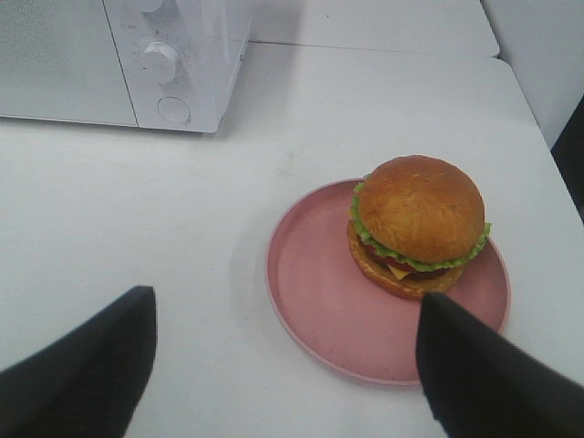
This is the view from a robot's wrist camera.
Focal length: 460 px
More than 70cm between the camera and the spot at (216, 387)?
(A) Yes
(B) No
B
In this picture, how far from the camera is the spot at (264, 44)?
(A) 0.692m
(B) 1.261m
A
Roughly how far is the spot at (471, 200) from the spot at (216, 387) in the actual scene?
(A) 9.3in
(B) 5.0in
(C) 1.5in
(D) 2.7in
A
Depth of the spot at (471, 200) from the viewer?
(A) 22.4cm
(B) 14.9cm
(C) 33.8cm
C
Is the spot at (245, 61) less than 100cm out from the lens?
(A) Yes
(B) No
A
